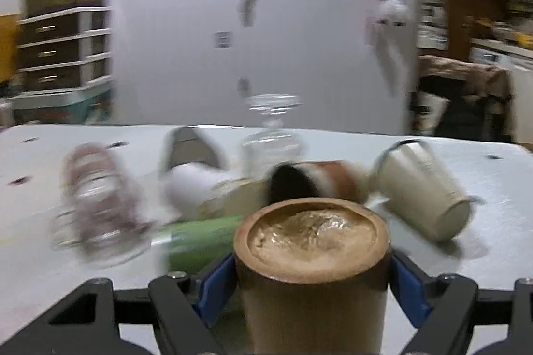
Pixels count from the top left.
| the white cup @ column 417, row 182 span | 0.12 meters |
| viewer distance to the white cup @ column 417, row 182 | 0.36 meters |
